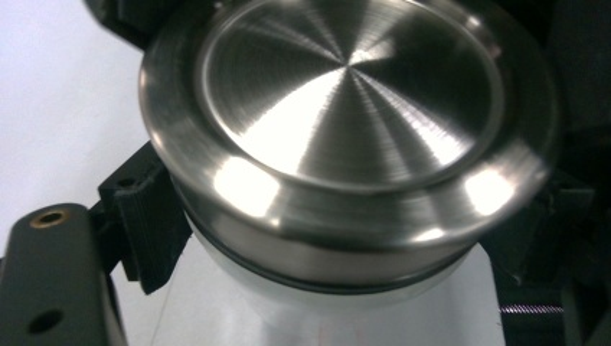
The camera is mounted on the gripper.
closest between point column 32, row 38 and point column 479, row 325	Point column 479, row 325.
closest between point column 235, row 325 and point column 82, row 35	Point column 235, row 325.
closest between point column 362, row 325 and point column 516, row 263	Point column 516, row 263.
point column 38, row 192 distance from lens	209 mm.
